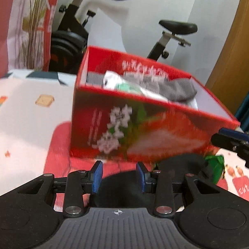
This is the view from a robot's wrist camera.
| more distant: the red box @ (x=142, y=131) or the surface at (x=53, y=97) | surface at (x=53, y=97) |
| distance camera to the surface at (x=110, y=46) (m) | 0.886 |
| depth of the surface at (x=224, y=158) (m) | 0.365 |
